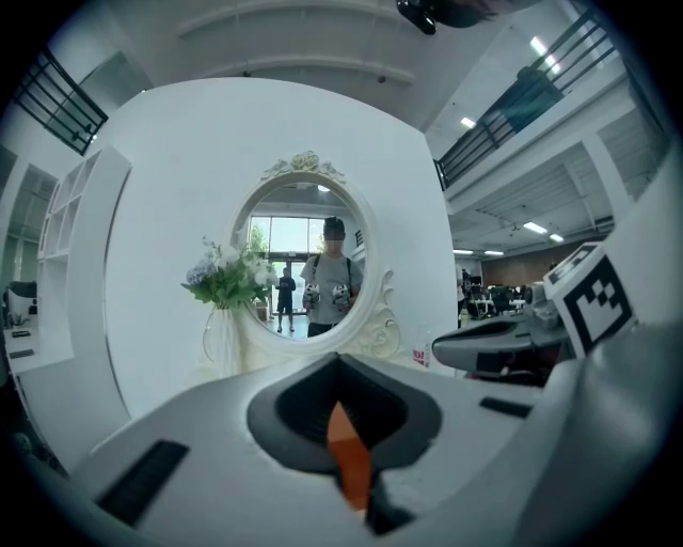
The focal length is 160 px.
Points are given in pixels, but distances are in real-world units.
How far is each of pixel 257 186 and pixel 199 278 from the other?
362 mm

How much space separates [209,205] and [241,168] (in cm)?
18.5

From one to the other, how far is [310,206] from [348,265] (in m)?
0.260

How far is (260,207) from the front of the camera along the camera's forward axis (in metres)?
0.520

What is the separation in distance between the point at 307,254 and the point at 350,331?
0.300 m

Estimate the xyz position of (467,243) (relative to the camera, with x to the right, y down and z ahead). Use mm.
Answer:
(3697, -890, 3883)

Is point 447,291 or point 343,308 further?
point 447,291

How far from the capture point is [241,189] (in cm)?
47.8

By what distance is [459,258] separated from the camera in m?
3.997

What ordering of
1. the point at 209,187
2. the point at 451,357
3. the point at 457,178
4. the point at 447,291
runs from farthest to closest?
the point at 457,178, the point at 447,291, the point at 209,187, the point at 451,357

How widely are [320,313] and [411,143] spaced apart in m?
0.989

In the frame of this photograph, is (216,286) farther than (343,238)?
No

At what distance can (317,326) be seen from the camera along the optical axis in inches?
20.87

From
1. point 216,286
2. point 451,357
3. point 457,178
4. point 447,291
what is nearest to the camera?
point 451,357

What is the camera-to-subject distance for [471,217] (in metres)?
2.681

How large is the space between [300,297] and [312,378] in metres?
0.480

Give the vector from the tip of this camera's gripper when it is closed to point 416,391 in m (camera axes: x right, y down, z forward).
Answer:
(0.025, -0.003, -0.054)

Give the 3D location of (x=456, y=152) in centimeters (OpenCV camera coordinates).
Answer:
(223.4, -233.7, 224.3)

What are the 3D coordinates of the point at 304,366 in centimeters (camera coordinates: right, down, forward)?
(-2.0, 5.2, 8.2)

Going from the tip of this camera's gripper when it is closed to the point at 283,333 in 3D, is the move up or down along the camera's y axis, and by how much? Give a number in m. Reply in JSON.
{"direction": "down", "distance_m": 0.145}

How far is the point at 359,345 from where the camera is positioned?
50.5 cm

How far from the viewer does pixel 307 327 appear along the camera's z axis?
52.5cm

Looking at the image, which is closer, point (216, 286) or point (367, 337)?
point (216, 286)

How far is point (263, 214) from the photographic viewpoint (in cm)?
52.5

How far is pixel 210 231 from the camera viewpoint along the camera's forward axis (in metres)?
0.457

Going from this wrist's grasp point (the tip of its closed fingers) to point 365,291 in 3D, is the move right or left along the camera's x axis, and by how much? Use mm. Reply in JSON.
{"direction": "right", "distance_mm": 79}

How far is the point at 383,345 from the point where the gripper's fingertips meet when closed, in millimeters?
467
